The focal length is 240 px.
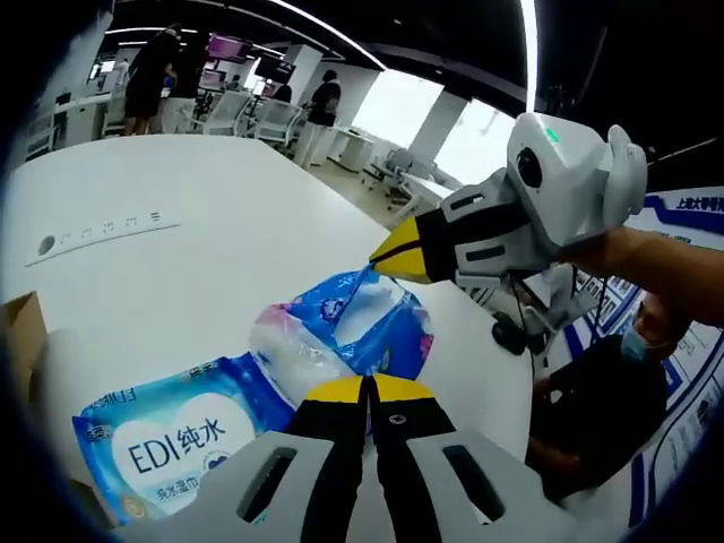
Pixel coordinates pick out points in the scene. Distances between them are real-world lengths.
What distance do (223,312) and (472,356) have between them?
34.4 centimetres

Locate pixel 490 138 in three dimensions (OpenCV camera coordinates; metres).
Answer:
(2.311, -2.538, 3.707)

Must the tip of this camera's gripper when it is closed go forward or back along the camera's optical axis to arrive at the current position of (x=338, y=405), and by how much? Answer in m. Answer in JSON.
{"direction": "back", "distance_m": 0.047}

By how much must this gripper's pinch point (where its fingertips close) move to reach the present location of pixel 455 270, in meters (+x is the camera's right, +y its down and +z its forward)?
(0.058, -0.050, 0.027)

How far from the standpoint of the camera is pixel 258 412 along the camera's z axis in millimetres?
121

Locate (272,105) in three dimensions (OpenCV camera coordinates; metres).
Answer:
(-1.124, -1.863, 2.079)

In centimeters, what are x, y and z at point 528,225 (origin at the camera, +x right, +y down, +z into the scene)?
(10.1, -2.8, 12.7)

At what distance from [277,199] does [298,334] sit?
393 mm

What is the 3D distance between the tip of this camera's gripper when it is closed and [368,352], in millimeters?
7

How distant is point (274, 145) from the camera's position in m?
2.597

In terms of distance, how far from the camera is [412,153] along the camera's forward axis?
4.367 meters

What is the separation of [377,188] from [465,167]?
1785 millimetres

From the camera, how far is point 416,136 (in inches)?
170.70

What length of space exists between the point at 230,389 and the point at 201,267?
0.168 m

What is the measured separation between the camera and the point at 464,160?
13.317ft

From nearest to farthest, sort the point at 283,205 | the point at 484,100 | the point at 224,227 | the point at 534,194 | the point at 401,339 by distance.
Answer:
the point at 534,194 → the point at 401,339 → the point at 224,227 → the point at 283,205 → the point at 484,100

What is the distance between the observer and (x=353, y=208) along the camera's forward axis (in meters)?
0.593

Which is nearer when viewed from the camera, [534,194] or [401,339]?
[534,194]

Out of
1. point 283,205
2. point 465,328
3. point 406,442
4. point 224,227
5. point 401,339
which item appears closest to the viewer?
point 406,442

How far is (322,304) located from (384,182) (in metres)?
4.498

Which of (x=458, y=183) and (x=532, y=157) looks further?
(x=458, y=183)

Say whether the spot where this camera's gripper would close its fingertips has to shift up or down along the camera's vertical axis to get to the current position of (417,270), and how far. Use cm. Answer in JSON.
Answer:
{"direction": "up", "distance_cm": 5.0}

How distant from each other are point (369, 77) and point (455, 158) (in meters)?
2.978

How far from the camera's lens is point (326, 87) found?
7.907ft

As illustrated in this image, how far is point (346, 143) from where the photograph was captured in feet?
14.046

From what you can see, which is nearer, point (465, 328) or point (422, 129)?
point (465, 328)

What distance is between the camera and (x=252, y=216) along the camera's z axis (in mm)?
358
